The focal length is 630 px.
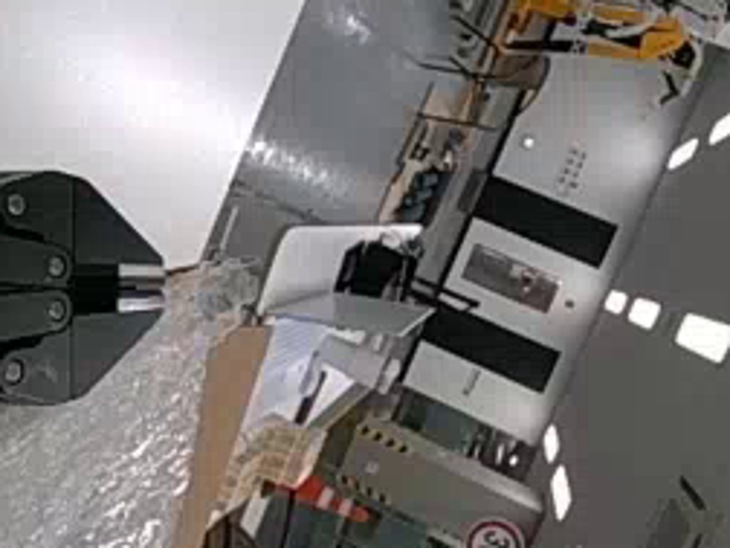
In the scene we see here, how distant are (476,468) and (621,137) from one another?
5774 millimetres

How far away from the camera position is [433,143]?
5134mm

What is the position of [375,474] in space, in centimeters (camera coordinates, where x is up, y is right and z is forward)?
(-263.3, 14.7, 820.3)

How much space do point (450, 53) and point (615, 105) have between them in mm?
6487

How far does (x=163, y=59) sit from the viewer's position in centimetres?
40.4

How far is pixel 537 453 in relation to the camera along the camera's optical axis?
10069 millimetres

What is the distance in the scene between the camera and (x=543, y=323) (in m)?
10.364

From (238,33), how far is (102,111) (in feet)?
0.433

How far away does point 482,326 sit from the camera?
419.85 inches

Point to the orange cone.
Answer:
(331, 500)

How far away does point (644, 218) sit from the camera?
9651mm

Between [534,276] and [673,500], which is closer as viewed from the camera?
[673,500]

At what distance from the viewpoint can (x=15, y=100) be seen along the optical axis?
12.72 inches

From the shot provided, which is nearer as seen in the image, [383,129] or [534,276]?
[383,129]

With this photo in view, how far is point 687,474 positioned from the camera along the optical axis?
4056mm

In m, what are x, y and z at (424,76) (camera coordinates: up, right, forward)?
(1.340, 0.412, 4.267)

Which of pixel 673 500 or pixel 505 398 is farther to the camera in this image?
pixel 505 398

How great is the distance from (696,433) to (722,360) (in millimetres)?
576
